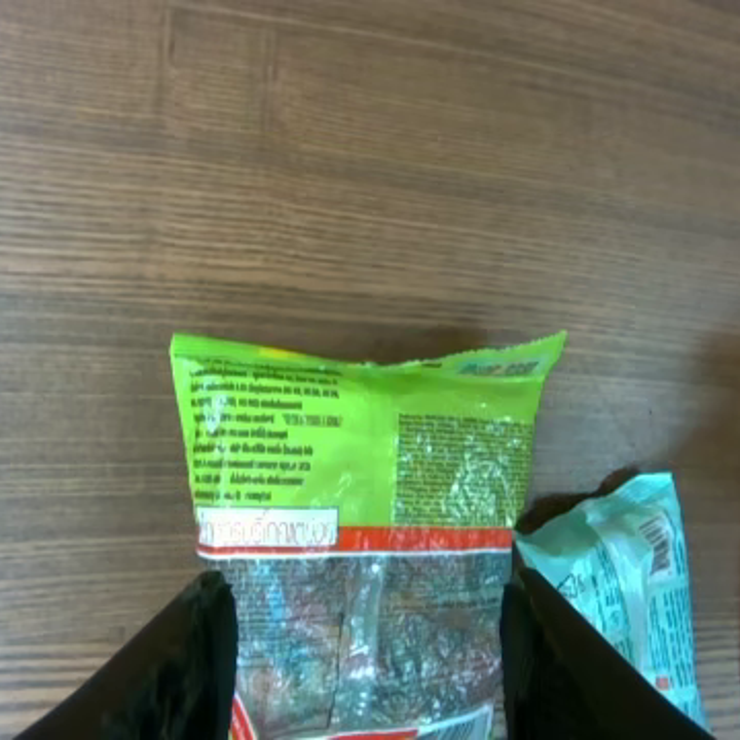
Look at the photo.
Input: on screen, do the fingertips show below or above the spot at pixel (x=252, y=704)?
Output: above
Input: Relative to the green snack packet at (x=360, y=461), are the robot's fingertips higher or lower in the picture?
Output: lower
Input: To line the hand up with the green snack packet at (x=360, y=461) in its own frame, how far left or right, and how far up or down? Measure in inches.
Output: left 0.2 inches, down 2.1 inches
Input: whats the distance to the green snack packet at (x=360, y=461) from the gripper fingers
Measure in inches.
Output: 5.1 inches
